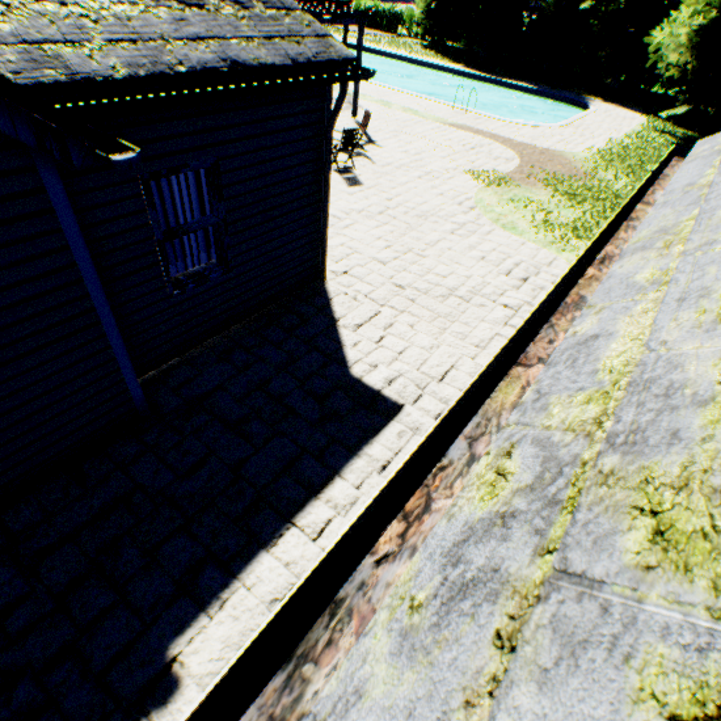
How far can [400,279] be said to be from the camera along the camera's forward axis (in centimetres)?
846

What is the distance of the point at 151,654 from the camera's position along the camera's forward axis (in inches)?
140

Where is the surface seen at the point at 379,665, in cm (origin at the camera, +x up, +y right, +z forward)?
(-56, 4, 75)

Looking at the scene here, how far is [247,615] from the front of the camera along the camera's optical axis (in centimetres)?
384

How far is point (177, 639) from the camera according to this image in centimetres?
365

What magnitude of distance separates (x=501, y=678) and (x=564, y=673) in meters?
0.10

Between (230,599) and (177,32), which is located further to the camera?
(177,32)

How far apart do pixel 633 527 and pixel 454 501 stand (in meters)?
0.40

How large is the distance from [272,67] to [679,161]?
470cm

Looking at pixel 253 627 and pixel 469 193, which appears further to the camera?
pixel 469 193

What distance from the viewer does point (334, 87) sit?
20.8 meters

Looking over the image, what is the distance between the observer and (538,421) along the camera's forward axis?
1.22 metres

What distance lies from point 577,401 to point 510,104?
3257 centimetres

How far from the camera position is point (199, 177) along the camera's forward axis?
18.2 ft

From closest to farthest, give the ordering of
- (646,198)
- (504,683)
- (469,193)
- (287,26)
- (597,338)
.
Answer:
(504,683), (597,338), (646,198), (287,26), (469,193)

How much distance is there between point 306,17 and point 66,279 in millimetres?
4476

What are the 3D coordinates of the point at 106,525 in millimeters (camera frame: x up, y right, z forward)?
(-1714, -2629, 4336)

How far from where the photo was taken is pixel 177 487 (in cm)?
472

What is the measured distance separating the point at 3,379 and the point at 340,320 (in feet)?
15.0

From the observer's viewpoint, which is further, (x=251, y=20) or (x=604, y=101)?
(x=604, y=101)

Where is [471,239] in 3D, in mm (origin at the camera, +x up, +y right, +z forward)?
(2895, 2670, 10148)

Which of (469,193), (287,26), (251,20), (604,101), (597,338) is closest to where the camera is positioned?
(597,338)

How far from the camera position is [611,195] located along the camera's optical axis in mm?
13197
